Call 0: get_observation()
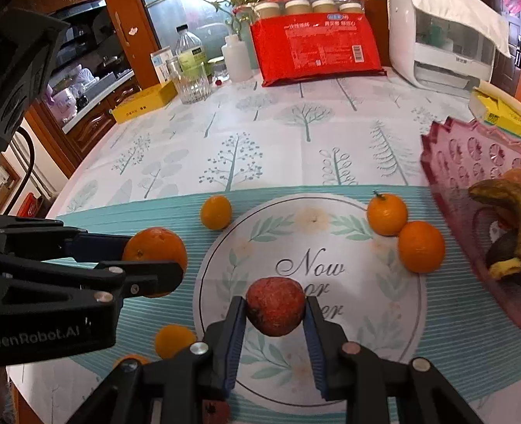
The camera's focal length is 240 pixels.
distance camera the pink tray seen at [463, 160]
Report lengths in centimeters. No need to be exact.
20 cm
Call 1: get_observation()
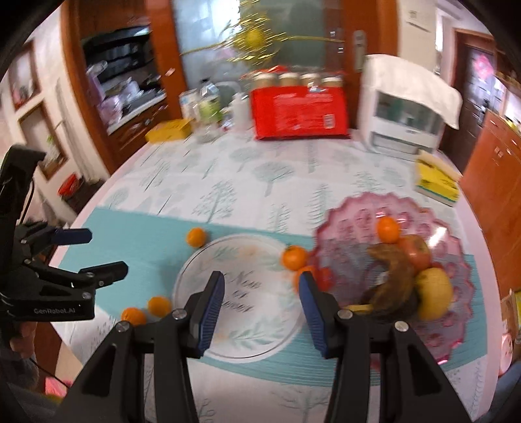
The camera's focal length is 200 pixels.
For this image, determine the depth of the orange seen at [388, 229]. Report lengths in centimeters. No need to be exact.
25 cm
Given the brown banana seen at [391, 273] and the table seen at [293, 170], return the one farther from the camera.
the table
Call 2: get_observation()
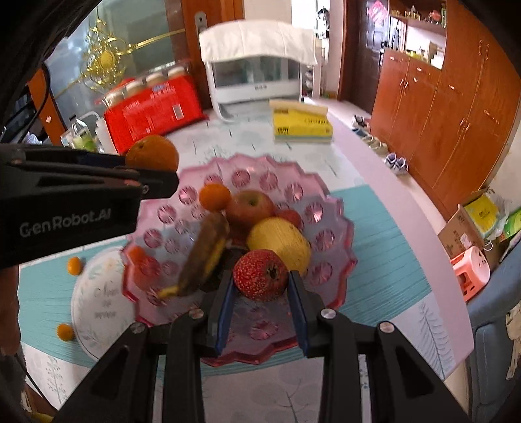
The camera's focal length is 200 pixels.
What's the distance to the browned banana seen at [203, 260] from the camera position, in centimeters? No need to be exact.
18 cm
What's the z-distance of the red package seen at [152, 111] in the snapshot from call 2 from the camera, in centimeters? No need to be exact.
44 cm
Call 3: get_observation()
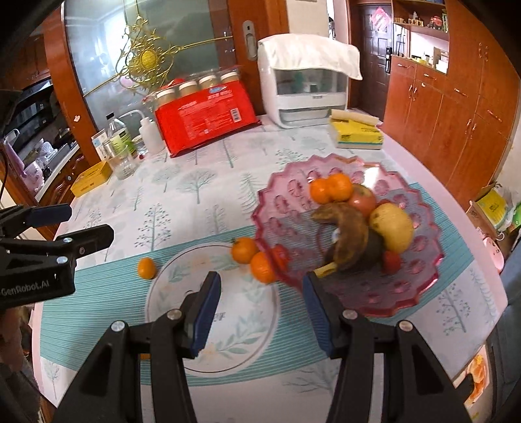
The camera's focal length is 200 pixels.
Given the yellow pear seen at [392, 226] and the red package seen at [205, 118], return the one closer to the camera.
the yellow pear
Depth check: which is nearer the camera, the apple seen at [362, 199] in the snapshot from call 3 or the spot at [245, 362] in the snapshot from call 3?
the spot at [245, 362] in the snapshot from call 3
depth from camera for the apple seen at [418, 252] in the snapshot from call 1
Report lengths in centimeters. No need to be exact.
22 cm
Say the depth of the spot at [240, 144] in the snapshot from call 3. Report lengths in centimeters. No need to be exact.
52 cm
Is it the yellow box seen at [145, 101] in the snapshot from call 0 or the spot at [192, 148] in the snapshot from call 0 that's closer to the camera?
the spot at [192, 148] in the snapshot from call 0
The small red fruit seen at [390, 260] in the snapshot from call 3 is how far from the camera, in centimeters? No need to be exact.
21 cm
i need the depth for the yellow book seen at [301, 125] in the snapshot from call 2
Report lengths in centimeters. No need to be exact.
39 cm
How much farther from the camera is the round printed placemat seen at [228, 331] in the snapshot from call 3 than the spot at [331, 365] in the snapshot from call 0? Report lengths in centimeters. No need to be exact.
16 cm
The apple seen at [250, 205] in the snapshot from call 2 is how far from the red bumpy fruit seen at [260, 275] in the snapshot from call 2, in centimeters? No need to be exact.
15 cm
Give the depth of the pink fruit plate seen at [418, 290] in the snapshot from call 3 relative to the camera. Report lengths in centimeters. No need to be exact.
16 cm
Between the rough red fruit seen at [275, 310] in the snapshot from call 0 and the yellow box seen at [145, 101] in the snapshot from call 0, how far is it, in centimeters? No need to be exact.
65 cm
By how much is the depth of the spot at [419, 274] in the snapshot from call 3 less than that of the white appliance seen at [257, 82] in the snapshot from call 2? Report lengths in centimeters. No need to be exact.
24 cm
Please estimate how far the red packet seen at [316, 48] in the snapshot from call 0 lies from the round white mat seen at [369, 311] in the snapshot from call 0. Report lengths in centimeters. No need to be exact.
50 cm
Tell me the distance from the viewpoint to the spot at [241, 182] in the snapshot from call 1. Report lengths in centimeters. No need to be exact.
43 cm
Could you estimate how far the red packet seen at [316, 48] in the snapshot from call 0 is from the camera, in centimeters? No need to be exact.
41 cm
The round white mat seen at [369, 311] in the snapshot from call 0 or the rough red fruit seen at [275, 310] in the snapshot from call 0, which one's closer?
the rough red fruit
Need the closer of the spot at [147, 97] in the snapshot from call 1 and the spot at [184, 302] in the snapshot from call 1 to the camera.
the spot at [184, 302] in the snapshot from call 1
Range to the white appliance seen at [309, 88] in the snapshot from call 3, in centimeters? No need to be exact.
46 cm
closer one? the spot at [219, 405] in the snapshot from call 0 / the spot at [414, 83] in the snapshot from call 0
the spot at [219, 405] in the snapshot from call 0
